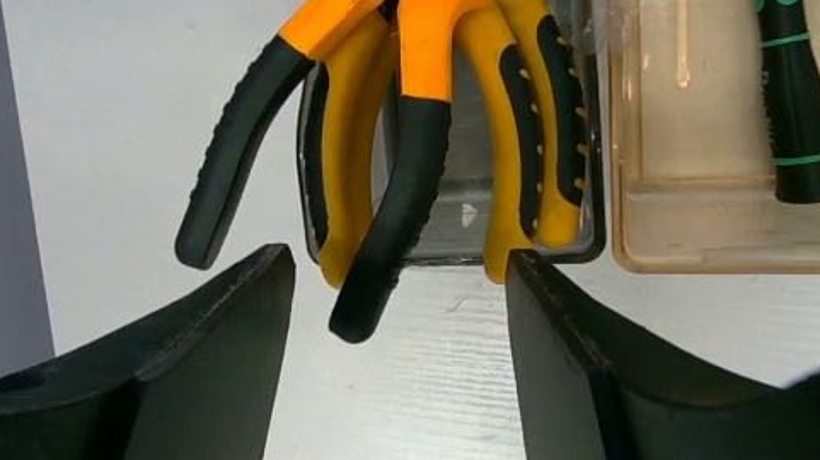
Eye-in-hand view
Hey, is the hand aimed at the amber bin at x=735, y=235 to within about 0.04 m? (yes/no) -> no
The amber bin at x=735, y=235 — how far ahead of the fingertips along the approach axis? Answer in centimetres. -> about 1.8 cm
